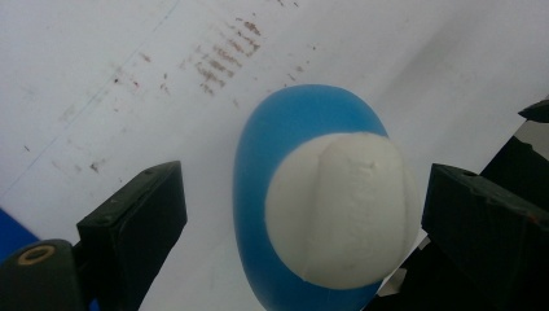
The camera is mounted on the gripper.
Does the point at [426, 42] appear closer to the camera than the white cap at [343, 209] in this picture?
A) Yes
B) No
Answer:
B
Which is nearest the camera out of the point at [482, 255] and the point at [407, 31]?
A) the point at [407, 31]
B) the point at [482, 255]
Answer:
B
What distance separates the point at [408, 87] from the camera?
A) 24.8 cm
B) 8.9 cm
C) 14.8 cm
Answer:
A
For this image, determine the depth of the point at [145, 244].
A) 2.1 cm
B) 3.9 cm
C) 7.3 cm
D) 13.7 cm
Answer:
C
